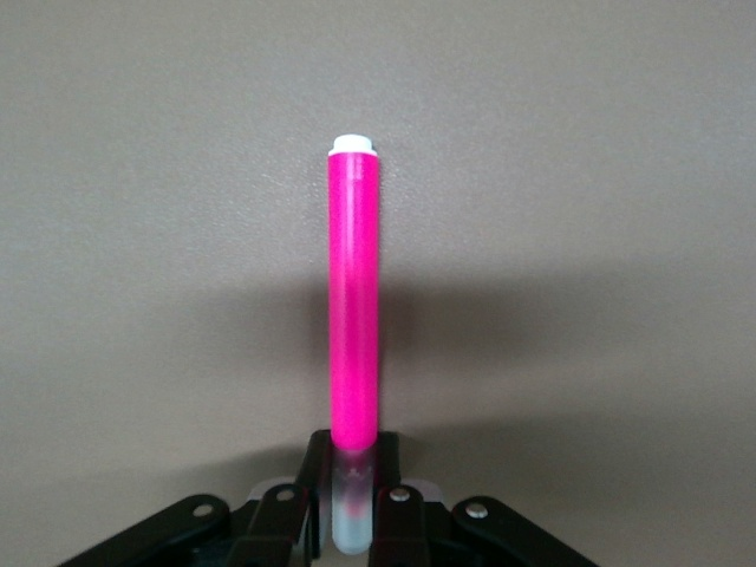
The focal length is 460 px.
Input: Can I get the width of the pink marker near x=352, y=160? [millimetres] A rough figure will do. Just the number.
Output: 14
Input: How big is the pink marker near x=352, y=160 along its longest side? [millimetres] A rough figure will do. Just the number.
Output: 94
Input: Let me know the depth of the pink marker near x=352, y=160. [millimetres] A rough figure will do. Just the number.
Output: 127
